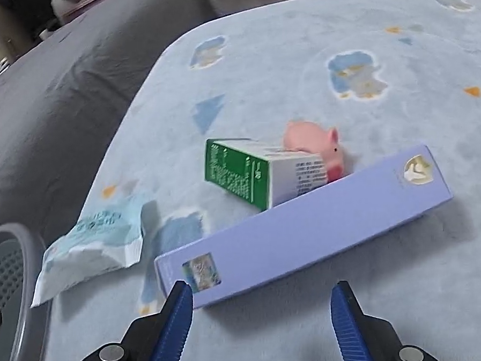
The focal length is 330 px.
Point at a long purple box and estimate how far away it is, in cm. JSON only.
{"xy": [350, 211], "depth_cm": 15.5}
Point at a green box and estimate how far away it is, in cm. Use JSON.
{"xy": [264, 175], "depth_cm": 16.9}
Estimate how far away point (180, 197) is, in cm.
25.5
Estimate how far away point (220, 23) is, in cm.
45.0
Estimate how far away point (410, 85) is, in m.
0.250
